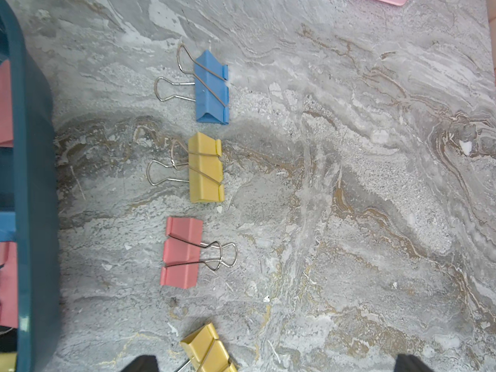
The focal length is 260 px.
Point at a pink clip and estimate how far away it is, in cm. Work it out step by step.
Pixel: (5, 313)
Opposite edges: (3, 241), (3, 325)
Size in the image = 325 - 241 = 84 px
True size ~ 5.1 cm
Depth = focal length * true size / size in the image = 260 * 5.1 / 84 = 15.8 cm
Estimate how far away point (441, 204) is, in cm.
31.5
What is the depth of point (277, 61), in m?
0.260
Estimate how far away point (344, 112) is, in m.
0.280
